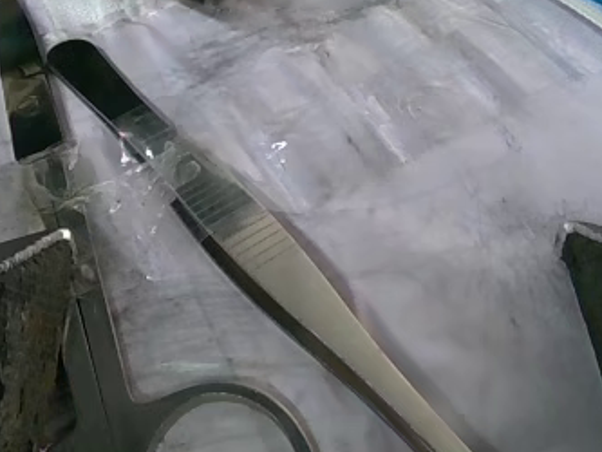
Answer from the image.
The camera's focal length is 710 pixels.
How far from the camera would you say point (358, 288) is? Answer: The depth is 106 millimeters.
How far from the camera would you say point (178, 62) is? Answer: The depth is 137 millimeters.
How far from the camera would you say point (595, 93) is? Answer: The depth is 130 millimeters.
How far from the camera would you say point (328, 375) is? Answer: The depth is 98 millimeters.
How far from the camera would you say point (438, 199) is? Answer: The depth is 116 millimeters.
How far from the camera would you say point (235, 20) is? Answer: The depth is 144 millimeters.
